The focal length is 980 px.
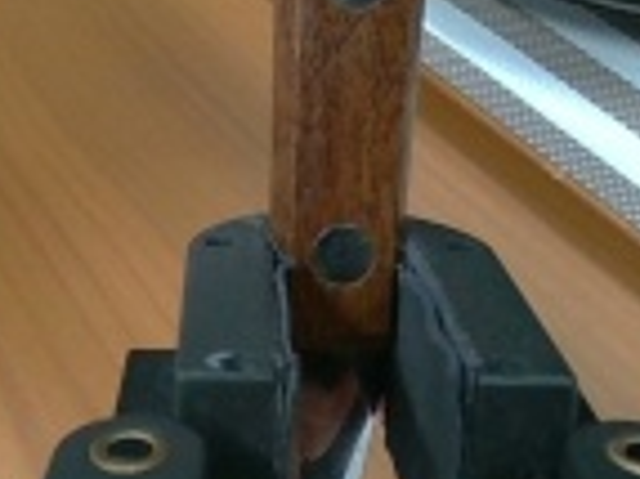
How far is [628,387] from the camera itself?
203 millimetres

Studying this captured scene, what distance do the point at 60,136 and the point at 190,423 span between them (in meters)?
0.201

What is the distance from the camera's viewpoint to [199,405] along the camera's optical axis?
72 mm

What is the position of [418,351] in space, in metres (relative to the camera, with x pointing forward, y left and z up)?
(0.086, -0.008, -0.010)

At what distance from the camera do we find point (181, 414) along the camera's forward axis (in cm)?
7.3

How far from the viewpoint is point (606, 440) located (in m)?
0.071

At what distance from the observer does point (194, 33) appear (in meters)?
0.274

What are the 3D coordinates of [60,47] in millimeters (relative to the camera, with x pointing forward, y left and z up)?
(278, 76, 56)

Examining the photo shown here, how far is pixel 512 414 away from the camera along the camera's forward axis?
7.4 centimetres

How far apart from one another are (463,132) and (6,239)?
117 mm

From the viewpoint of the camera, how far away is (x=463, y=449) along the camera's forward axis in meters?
0.075

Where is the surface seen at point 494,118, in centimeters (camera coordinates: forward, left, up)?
(23.1, -4.0, 2.8)

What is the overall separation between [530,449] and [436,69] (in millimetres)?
196

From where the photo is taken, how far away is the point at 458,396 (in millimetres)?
75

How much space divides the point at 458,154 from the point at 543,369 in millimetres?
167

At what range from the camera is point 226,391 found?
2.83 inches
